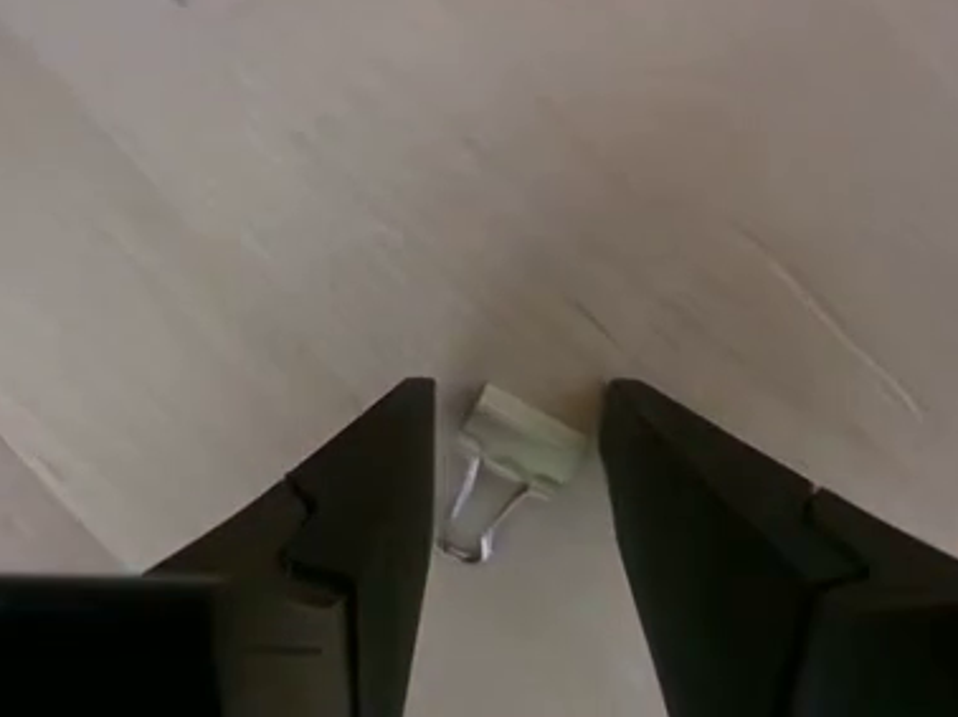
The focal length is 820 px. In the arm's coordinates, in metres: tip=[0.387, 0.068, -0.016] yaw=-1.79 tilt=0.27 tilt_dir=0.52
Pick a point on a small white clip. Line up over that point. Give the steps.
Small white clip: at (520, 442)
Where the gripper would land: (527, 415)
Gap right in the image ~ 0.001 m
Gap up in the image ~ 0.000 m
Image right, in the arm's axes = (cos(yaw), sin(yaw)) = (cos(-1.79), sin(-1.79)) = (-0.217, -0.976)
Image up, in the arm's axes = (-sin(yaw), cos(yaw)) = (0.976, -0.217)
Move = gap right * image right + gap up * image up = 0.001 * (-0.217, -0.976) + 0.000 * (0.976, -0.217) = (0.000, -0.001) m
Target = tip + move = (0.387, 0.068) + (0.000, -0.001) = (0.387, 0.067) m
Distance to move = sqrt(0.000**2 + (-0.001)**2) = 0.001 m
Lined up before the move (within 0.02 m)? 0.001 < 0.02, so yes
